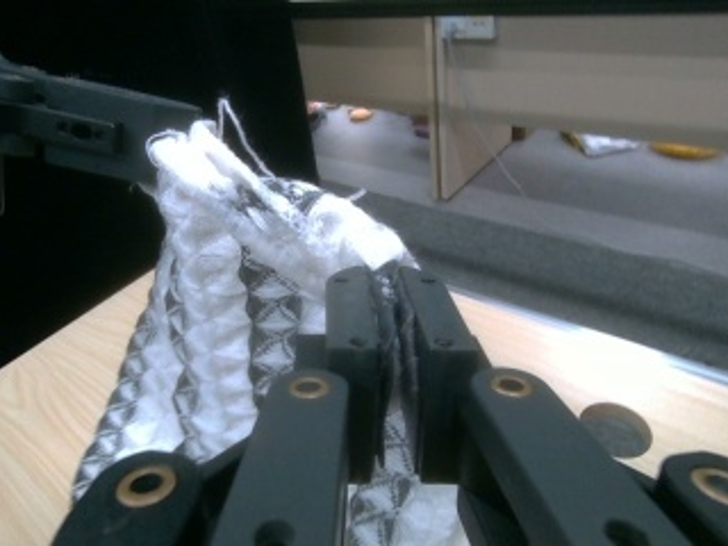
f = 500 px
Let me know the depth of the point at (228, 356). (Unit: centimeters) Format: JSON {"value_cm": 10.9}
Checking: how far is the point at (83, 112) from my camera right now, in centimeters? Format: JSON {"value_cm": 13.3}
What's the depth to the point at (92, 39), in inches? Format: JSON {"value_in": 43.3}
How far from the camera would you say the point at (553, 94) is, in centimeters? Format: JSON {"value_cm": 144.3}
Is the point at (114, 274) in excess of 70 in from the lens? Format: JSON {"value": false}
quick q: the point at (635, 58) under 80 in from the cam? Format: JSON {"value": true}
